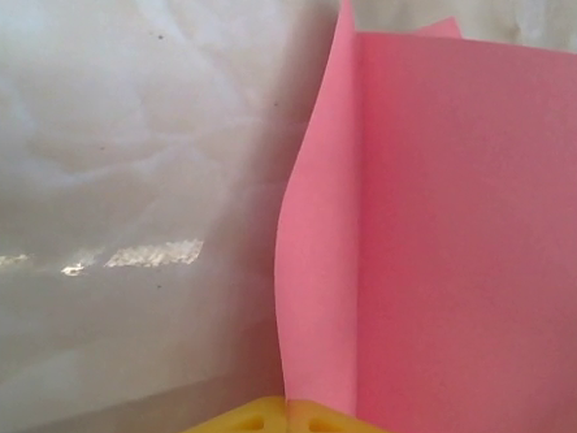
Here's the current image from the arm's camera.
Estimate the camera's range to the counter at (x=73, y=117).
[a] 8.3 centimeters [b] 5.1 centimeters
a
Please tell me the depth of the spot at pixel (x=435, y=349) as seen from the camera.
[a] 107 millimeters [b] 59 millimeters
a
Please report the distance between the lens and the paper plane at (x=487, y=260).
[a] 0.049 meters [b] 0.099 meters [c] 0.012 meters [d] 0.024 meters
b
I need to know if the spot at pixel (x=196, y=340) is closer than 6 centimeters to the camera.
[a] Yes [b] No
b
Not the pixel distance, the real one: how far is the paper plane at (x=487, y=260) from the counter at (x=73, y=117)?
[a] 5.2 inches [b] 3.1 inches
b
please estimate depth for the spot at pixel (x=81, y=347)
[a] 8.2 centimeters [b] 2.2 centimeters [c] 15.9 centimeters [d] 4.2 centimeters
a
